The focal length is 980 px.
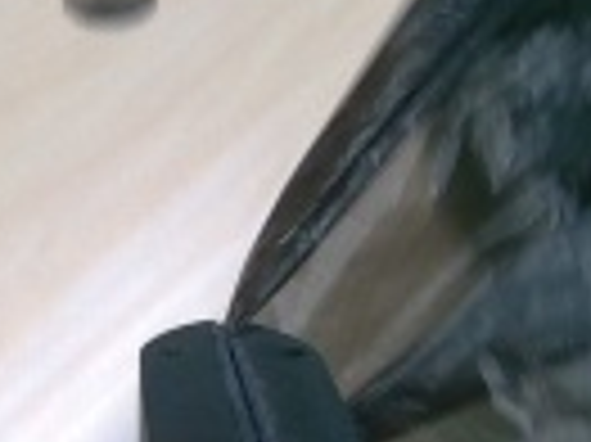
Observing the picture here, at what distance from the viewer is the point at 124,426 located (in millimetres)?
324

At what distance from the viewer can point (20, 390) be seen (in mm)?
331

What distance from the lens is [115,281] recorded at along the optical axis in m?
0.373

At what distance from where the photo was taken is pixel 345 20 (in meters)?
0.518

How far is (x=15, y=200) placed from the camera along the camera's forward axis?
1.316 feet

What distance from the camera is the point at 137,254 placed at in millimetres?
385

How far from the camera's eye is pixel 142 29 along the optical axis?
49.9cm

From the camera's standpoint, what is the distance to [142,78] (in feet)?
1.536
